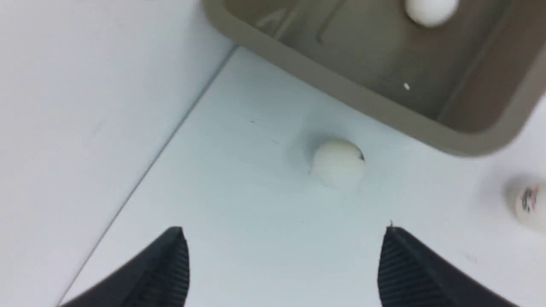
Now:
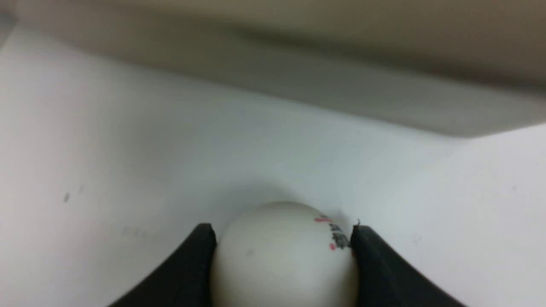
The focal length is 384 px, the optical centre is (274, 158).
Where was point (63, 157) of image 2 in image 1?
[269, 98]
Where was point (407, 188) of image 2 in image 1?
[400, 153]
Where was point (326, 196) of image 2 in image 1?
[367, 146]
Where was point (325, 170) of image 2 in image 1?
[370, 136]
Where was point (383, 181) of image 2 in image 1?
[392, 147]
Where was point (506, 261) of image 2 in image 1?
[427, 191]
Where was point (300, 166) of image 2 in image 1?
[361, 131]
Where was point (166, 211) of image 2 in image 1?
[304, 132]
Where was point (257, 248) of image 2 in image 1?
[339, 151]
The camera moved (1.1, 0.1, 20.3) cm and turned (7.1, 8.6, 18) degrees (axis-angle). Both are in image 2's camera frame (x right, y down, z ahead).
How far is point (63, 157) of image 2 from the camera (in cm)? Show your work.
In image 1: (269, 98)
Lens distortion: small
Corrected for the turn = (269, 98) rotated by (-7.1, -8.6, -18) degrees = (201, 158)
Disparity in x = 201 - 63 = 138 px
Pixels from centre = 201 - 274 = -73 px
Depth = (focal length · move right - pixels from centre · move ahead) / disparity = (384 · 1.1 - (-73) · 20.3) / 138 = (422.4 - (-1481.9)) / 138 = 1904.3 / 138 = 13.8 cm
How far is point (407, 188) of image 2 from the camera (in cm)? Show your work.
In image 1: (400, 153)
Lens distortion: small
Corrected for the turn = (400, 153) rotated by (-7.1, -8.6, -18) degrees = (339, 171)
Disparity in x = 339 - 407 = -68 px
Pixels from centre = 339 - 274 = 65 px
Depth = (focal length · move right - pixels from centre · move ahead) / disparity = (384 · 1.1 - 65 · 20.3) / (-68) = (422.4 - 1319.5) / (-68) = -897.1 / (-68) = 13.2 cm
